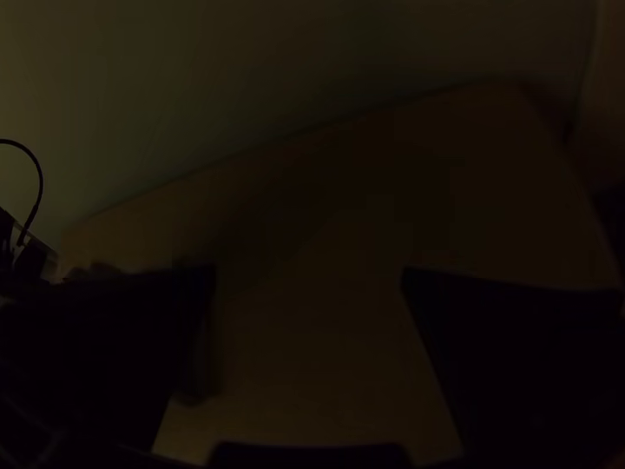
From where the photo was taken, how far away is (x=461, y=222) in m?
0.313

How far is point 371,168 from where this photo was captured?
39.2cm

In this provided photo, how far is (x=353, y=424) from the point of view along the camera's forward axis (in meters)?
0.264

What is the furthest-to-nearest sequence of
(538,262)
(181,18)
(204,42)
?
(204,42) → (181,18) → (538,262)

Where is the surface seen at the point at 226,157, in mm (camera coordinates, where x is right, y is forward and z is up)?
(-167, 544, 145)

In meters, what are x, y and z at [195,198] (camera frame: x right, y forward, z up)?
(-0.209, 0.504, 0.061)

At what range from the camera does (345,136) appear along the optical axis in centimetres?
43.4

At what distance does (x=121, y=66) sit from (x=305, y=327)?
462mm

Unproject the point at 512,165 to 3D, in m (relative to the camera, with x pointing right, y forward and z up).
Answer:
(0.255, 0.310, 0.080)

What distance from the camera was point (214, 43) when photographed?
33.9 centimetres

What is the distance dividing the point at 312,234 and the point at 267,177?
13.5 centimetres

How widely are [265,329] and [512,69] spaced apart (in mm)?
576

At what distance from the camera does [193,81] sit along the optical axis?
1.277 ft

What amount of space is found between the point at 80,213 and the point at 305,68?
747mm

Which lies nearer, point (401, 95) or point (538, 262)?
point (538, 262)

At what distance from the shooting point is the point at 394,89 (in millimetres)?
432

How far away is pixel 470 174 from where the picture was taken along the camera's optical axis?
330 mm

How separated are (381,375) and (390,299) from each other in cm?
8.4

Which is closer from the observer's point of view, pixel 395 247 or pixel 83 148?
pixel 395 247

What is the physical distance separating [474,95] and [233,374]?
521 millimetres

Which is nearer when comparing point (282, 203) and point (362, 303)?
point (362, 303)

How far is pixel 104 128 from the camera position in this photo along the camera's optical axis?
439mm

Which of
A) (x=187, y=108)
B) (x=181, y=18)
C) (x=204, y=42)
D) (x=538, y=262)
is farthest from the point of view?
(x=187, y=108)
